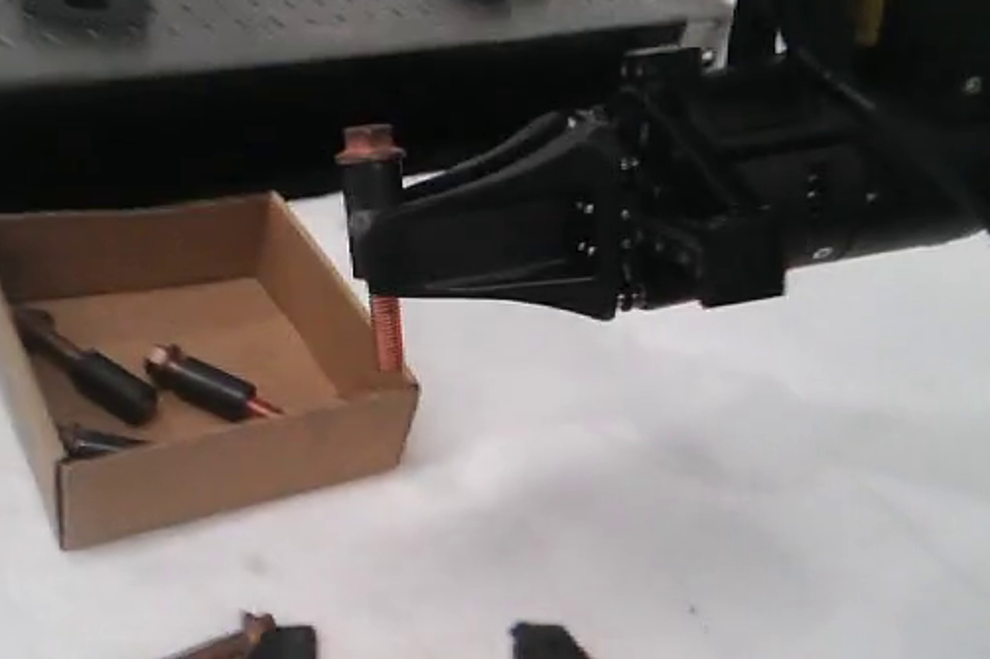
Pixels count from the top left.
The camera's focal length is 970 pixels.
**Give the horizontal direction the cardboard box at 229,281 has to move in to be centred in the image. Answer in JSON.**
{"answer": "right"}

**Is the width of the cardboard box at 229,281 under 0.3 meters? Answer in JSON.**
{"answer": true}

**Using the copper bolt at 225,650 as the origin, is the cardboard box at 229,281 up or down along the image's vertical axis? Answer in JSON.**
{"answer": "up"}

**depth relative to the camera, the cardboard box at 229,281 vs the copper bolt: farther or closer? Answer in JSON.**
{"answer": "farther"}

